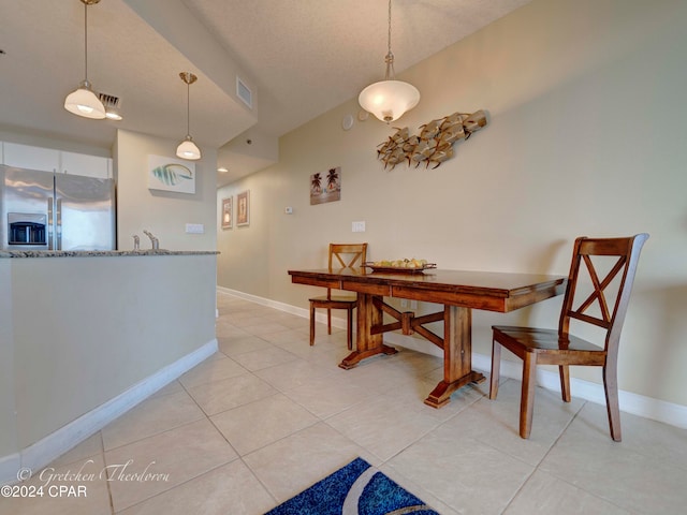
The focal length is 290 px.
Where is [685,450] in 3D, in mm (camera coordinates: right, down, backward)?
(1600, 902, -1362)

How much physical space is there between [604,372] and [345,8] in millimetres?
2749

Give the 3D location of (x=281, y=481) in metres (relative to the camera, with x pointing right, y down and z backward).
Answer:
(-0.25, 0.89, -1.16)

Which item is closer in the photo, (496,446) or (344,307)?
(496,446)

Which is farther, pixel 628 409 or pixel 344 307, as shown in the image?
pixel 344 307

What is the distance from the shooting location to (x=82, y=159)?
11.7 feet

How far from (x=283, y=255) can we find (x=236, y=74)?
2.37 meters

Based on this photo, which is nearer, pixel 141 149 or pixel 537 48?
pixel 537 48

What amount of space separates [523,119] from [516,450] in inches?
81.4

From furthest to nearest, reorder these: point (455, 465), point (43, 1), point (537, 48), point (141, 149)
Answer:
point (141, 149)
point (537, 48)
point (43, 1)
point (455, 465)

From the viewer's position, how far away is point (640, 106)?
1658 mm

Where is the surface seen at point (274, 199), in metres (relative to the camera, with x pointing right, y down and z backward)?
(-1.09, -0.92, -4.58)

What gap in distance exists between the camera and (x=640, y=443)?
1405mm

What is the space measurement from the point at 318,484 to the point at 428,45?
10.2ft

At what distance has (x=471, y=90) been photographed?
2340 millimetres

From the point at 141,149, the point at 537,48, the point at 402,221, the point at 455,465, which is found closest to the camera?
the point at 455,465

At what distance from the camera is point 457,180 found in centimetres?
242

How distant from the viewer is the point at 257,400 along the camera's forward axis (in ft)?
5.86

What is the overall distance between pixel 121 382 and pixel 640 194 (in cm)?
313

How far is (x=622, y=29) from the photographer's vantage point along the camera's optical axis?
5.60 ft

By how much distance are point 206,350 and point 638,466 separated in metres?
2.74

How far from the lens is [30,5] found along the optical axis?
5.24 feet

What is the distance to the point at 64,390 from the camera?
4.44 feet
